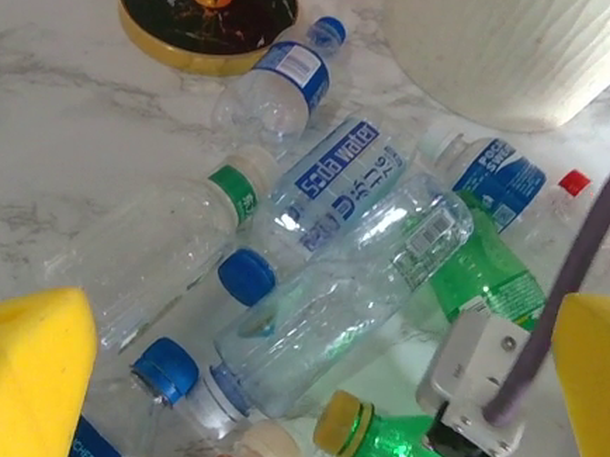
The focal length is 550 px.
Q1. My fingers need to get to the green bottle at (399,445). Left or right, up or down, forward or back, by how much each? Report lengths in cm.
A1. 3.7 centimetres right, then 18.3 centimetres down, then 9.2 centimetres forward.

